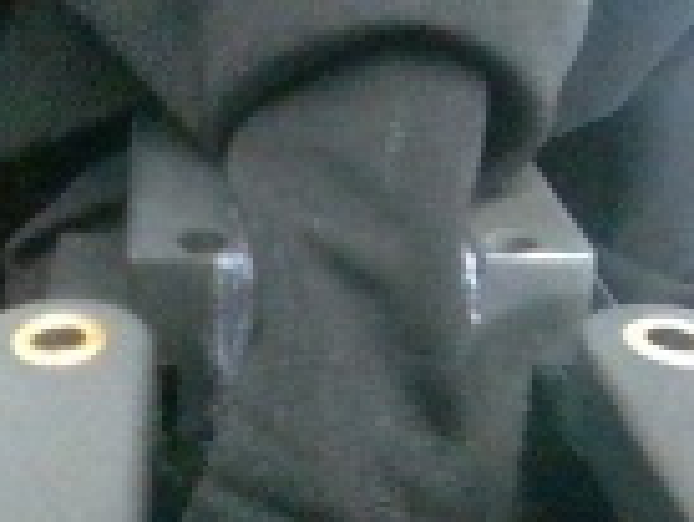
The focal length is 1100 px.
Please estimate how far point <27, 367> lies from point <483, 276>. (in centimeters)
Around 3.8 centimeters
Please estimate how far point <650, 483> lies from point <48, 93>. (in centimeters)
Around 7.1 centimeters
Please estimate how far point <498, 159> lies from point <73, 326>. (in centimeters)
Around 4.2 centimeters
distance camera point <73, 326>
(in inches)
Around 3.2 inches
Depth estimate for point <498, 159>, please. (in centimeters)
Around 10.1 centimeters
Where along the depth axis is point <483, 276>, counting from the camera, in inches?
Around 3.6 inches
